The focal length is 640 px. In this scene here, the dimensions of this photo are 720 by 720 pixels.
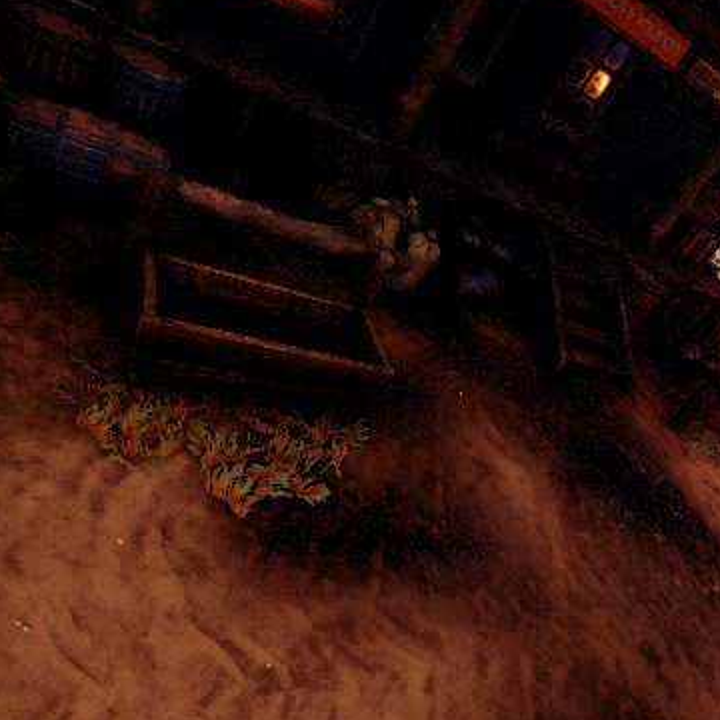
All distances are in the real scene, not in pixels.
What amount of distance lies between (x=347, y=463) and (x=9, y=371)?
185 cm

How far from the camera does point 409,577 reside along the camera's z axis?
3.57 metres

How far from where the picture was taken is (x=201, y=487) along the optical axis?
3407 mm

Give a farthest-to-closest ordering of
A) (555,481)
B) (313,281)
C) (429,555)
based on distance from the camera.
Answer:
(313,281) → (555,481) → (429,555)

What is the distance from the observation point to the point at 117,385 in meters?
3.57

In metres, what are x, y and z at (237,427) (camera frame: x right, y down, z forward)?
(-0.68, 0.38, 3.84)

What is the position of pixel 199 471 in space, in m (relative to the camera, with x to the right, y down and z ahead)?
(-0.81, 0.56, 3.48)

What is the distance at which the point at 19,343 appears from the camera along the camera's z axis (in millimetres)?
3583

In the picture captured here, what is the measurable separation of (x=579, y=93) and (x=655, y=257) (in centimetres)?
259

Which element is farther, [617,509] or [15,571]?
[617,509]

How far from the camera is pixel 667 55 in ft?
20.4

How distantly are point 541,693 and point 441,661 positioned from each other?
1.93 ft

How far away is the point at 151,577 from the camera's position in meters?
2.92

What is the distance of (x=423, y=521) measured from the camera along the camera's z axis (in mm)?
3927

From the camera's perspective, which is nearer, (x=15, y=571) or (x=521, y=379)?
(x=15, y=571)

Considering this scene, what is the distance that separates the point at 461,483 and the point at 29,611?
104 inches

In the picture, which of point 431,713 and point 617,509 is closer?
point 431,713

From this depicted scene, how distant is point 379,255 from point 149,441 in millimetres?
1881

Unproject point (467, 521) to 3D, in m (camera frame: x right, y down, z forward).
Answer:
(0.71, 1.03, 4.12)

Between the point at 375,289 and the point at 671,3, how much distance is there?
4.34 metres

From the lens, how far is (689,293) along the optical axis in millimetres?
9247

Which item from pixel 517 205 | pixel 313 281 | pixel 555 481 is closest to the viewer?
pixel 555 481

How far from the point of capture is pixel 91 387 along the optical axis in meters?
3.59
